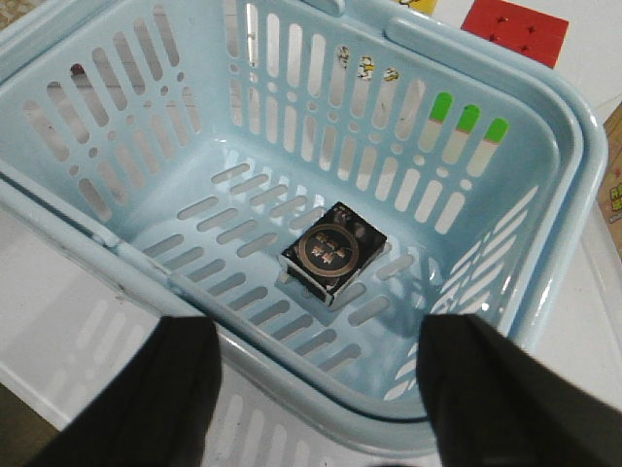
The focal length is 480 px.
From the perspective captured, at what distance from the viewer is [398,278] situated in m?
0.401

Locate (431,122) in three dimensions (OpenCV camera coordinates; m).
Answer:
(0.086, -0.070, 0.334)

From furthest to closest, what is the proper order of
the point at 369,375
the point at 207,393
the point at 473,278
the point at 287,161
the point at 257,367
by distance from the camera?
the point at 287,161 → the point at 369,375 → the point at 473,278 → the point at 257,367 → the point at 207,393

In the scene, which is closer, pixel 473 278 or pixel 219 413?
pixel 473 278

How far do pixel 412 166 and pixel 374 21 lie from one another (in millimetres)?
110

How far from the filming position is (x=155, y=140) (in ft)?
1.306

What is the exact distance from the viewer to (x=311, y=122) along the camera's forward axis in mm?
397

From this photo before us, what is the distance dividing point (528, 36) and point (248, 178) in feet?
0.937

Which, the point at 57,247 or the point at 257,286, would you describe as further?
the point at 257,286

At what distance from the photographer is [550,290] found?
0.207 metres

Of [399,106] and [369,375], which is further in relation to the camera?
[369,375]

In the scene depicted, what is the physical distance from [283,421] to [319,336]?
0.067m

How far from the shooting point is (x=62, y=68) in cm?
29.4

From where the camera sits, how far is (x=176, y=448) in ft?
0.248

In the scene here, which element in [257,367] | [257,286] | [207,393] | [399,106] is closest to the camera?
[207,393]

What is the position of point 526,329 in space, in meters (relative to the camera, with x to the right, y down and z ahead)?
(0.089, 0.044, 0.197)

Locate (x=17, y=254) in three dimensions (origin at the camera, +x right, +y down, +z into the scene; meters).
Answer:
(-0.245, 0.027, 0.407)

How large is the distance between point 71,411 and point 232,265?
0.512 feet

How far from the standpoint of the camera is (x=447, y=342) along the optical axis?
99mm

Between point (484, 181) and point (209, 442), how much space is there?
265mm

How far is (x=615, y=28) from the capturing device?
590 mm

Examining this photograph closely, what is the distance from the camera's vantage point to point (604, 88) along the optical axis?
535 millimetres

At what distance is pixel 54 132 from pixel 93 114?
0.114 feet
